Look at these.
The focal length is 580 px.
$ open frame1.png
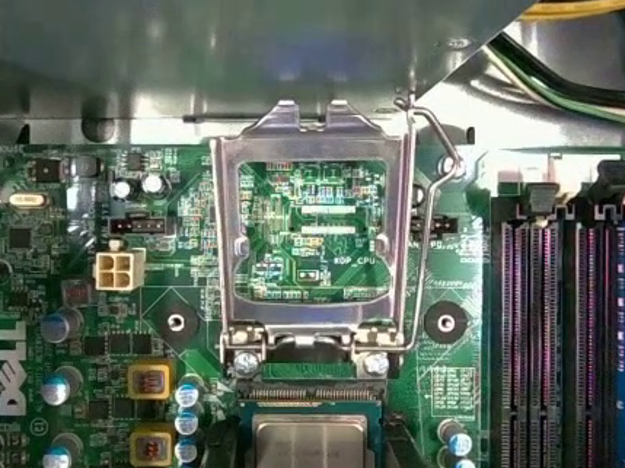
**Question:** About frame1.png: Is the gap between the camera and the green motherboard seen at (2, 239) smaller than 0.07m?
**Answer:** no

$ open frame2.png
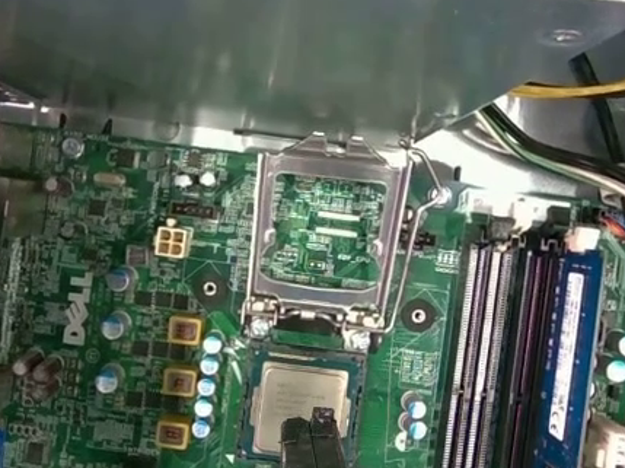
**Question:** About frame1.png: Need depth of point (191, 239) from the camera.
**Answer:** 0.159m

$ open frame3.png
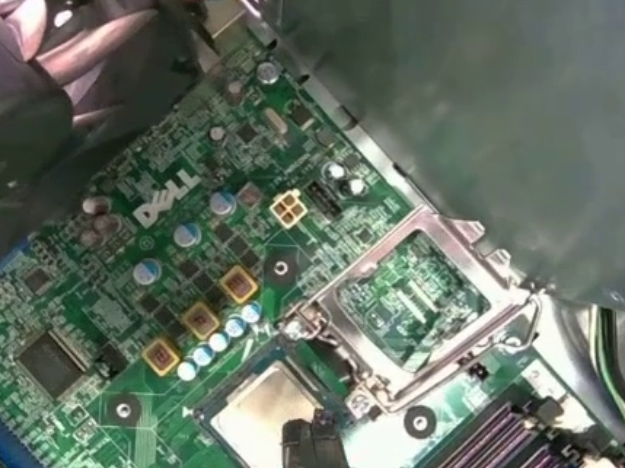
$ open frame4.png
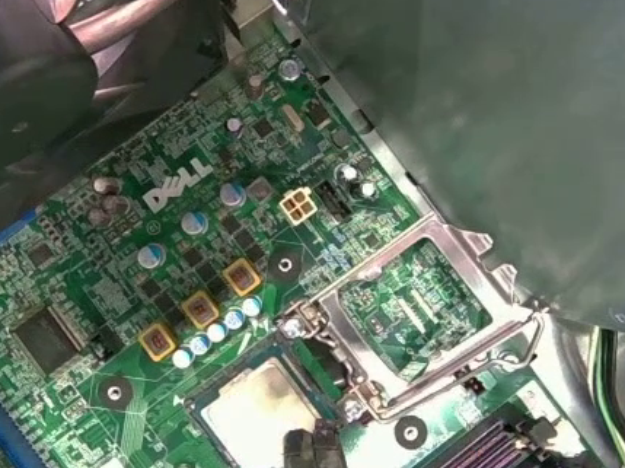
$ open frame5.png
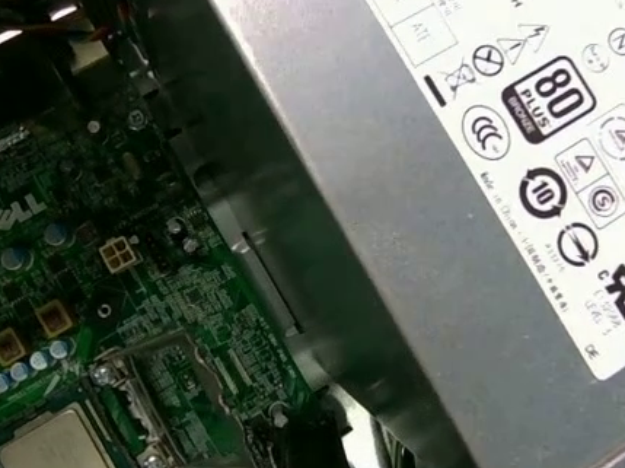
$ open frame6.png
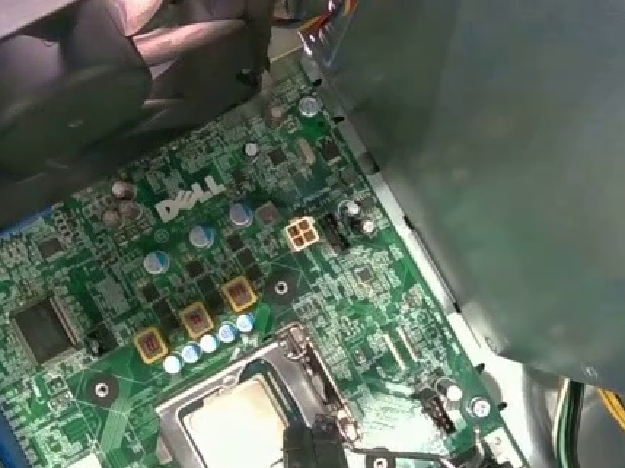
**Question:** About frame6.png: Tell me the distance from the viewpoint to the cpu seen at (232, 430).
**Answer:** 0.207m

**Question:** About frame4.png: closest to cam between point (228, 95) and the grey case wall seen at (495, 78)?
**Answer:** the grey case wall seen at (495, 78)

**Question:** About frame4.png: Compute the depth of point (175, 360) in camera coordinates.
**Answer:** 0.195m

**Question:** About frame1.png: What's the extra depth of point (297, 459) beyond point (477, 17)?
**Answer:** 0.068m

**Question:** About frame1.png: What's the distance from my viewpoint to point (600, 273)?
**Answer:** 0.159m

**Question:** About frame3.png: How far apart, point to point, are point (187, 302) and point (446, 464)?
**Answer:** 0.109m

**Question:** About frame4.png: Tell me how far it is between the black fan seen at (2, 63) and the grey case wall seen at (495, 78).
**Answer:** 0.097m

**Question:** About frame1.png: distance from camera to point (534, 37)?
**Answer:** 0.172m

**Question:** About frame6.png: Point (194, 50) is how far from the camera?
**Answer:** 0.142m

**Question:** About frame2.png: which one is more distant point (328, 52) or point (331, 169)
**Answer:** point (331, 169)

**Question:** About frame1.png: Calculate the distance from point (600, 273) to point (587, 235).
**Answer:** 0.011m

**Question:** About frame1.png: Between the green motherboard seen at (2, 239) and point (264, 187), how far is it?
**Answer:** 0.075m

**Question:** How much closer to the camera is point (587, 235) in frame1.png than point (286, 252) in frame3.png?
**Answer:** 0.047m

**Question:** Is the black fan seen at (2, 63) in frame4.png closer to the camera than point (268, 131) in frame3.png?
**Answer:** yes

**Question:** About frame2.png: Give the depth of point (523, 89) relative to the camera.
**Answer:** 0.179m

